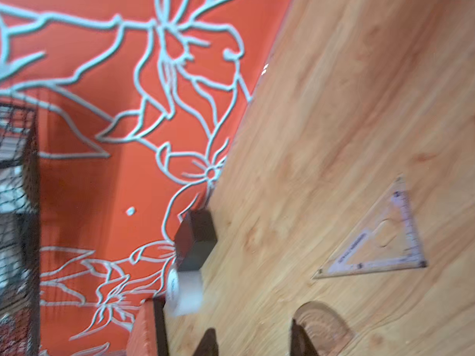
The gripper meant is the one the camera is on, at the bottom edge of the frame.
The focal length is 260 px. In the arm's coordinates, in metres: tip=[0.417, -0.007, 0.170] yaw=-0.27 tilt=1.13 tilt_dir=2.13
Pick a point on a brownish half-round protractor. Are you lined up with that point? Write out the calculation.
Brownish half-round protractor: at (326, 328)
Spot straight below the gripper: (449, 299)
Gap right in the picture ≈ -0.111 m
Gap up in the picture ≈ -0.043 m
Picture right, in the arm's axes = (cos(yaw), sin(yaw)) = (cos(-0.27), sin(-0.27)) = (0.964, -0.267)
Picture up, in the arm's axes = (-sin(yaw), cos(yaw)) = (0.267, 0.964)
Move = gap right * picture right + gap up * picture up = -0.111 * (0.964, -0.267) + (-0.043) * (0.267, 0.964) = (-0.118, -0.012) m
New position = tip + move = (0.417, -0.007) + (-0.118, -0.012) = (0.299, -0.019) m
Distance to move = sqrt((-0.118)^2 + (-0.012)^2) = 0.119 m
Lined up (within 0.02 m)? 0.119 >= 0.02, so no
